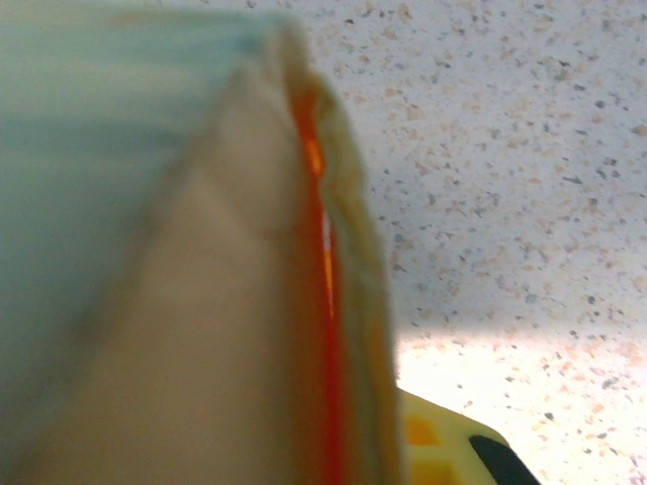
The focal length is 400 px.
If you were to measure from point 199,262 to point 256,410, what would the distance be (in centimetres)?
6.3

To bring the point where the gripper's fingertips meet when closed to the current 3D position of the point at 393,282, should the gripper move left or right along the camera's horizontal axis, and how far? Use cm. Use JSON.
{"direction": "right", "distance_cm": 2.1}

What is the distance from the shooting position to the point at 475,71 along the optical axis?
0.387ft

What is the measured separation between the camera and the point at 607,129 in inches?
4.54

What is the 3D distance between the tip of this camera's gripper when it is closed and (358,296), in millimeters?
36

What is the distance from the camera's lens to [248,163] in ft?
0.434

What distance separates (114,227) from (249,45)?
78mm

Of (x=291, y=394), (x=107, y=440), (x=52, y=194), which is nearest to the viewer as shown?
(x=291, y=394)

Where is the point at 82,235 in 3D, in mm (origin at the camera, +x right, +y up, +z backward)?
(-79, 3, -128)

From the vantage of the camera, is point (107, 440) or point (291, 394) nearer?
point (291, 394)

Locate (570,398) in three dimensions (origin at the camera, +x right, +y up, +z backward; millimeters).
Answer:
(79, -49, -126)

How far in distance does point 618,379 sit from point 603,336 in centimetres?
1.5

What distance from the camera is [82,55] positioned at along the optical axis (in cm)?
14.7

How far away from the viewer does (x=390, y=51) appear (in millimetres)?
120

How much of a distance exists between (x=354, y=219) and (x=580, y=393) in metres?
0.092

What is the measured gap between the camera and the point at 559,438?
128mm

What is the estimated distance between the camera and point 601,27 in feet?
0.369

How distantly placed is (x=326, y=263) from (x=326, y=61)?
63 mm

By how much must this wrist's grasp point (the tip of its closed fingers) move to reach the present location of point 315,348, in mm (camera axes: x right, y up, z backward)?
(-4, 5, -24)

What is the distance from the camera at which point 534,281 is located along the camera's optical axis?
123 millimetres

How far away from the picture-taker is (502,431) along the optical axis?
0.130 m

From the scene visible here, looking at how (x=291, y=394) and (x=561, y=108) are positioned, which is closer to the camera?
(x=291, y=394)

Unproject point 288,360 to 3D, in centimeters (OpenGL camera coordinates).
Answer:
(-1.1, -3.3, -11.6)

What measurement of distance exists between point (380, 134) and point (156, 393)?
0.335ft

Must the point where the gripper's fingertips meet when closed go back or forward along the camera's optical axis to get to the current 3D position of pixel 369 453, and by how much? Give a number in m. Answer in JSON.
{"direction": "back", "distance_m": 0.034}

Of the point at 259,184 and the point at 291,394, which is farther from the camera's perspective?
the point at 259,184

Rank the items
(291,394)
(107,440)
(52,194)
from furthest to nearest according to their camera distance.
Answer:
(52,194) → (107,440) → (291,394)
